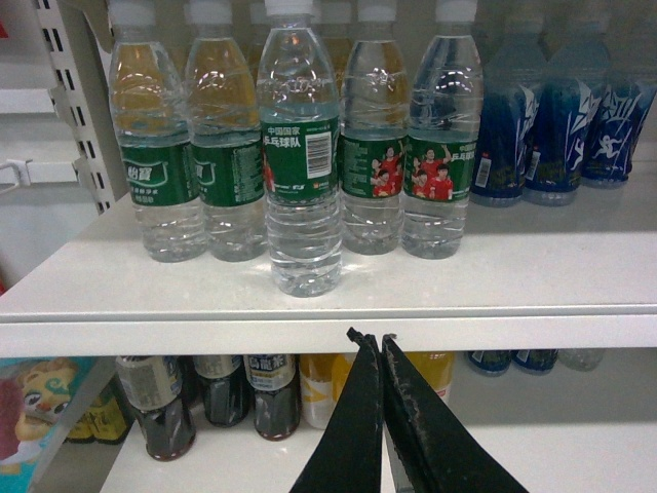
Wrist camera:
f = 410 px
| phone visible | NO |
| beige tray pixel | Can't see any beige tray |
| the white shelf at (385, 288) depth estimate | 14.4 inches |
